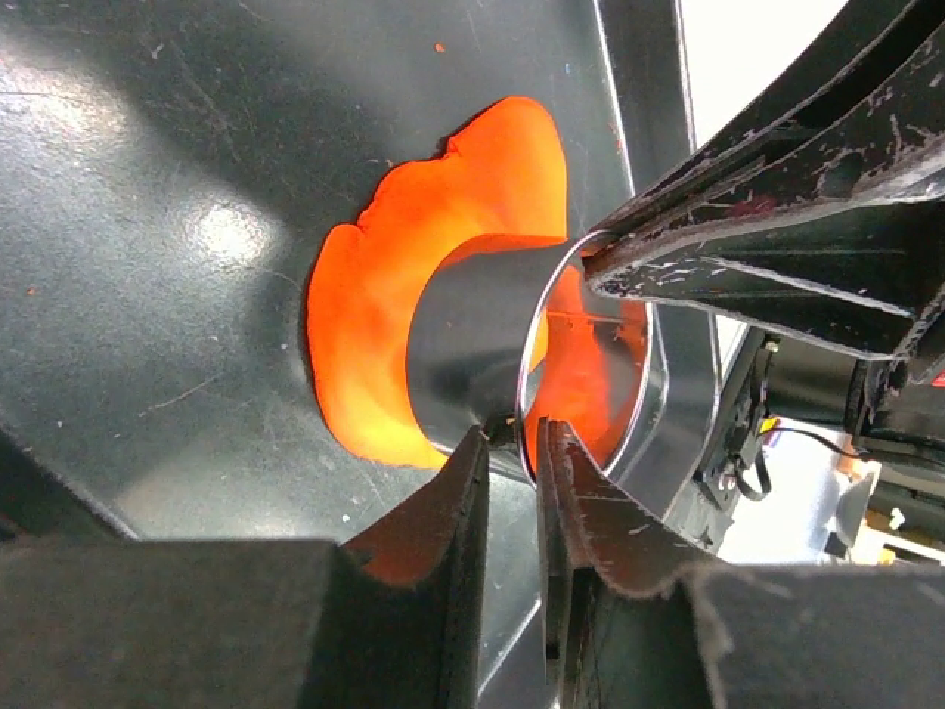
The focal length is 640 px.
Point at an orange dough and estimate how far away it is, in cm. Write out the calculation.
Position in the image: (490, 188)
Opposite edges: (336, 439), (521, 97)
Apparent size = sqrt((521 - 336)^2 + (439 - 97)^2) = 389 px
Real size: about 11.8 cm
Depth = focal length * real size / apparent size = 640 * 11.8 / 389 = 19.4 cm
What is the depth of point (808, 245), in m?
0.142
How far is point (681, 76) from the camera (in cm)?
23.1
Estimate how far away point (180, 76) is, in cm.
12.4
